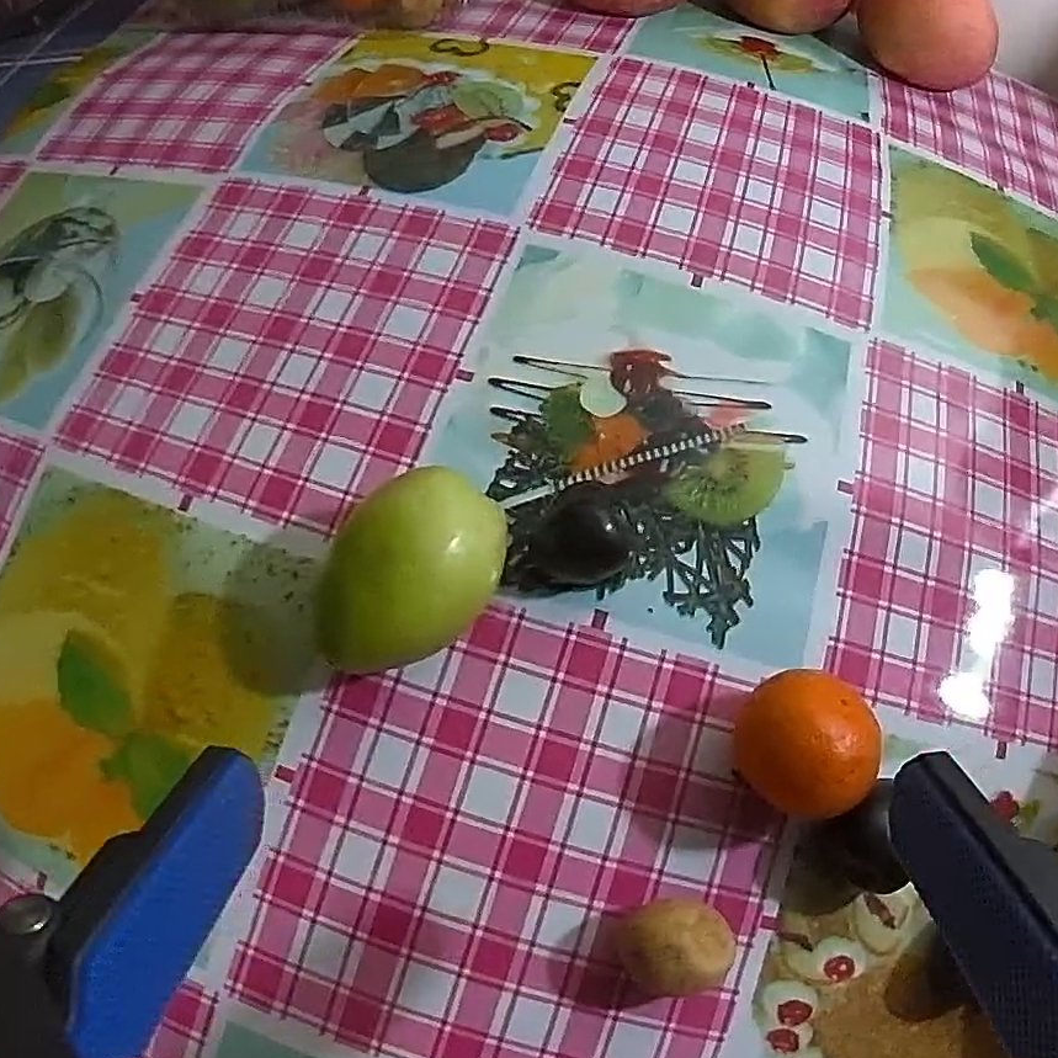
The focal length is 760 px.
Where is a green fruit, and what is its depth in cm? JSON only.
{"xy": [416, 561], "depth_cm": 16.5}
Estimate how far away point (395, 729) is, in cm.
18.3
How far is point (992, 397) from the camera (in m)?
0.234
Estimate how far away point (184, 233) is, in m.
0.242
